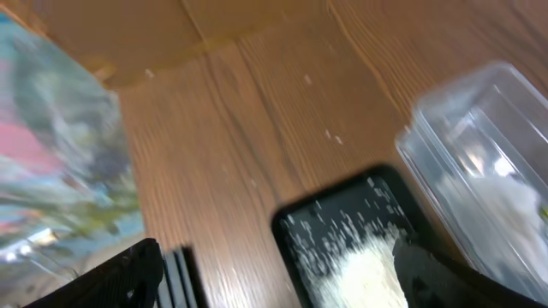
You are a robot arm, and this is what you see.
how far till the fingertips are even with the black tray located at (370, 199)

0.259m

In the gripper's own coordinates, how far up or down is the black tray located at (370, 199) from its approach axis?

0.162m down

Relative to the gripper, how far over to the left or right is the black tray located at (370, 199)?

0.136m to the right

